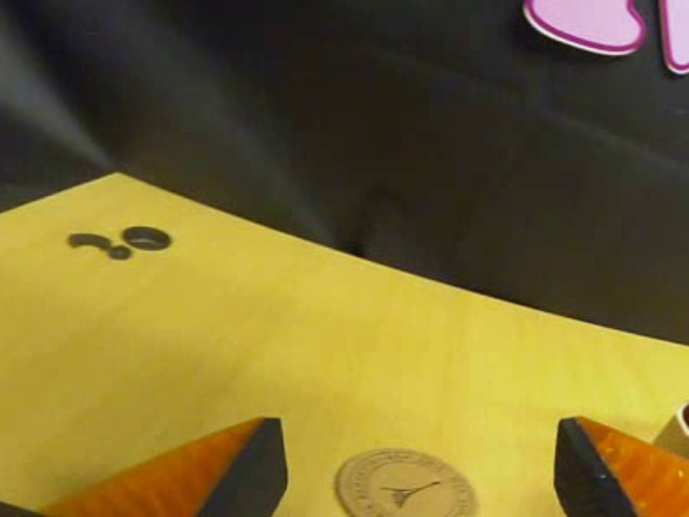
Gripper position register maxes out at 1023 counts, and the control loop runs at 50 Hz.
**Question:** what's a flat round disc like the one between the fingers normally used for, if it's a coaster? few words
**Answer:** Resting a drink on

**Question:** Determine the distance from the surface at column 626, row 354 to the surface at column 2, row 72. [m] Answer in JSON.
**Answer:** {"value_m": 0.81}

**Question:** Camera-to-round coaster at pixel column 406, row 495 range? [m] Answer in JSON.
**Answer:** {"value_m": 0.30}

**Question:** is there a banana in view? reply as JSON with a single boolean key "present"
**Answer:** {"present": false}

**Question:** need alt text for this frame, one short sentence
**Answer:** A gripper with orange fingers is held over a yellow surface in front of dark fabric.

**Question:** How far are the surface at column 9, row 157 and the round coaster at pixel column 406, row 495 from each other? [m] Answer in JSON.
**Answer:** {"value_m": 0.59}

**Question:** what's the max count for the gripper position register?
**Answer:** The gripper position register maxes out at 1023 counts.

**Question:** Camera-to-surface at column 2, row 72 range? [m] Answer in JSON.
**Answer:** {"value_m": 0.53}

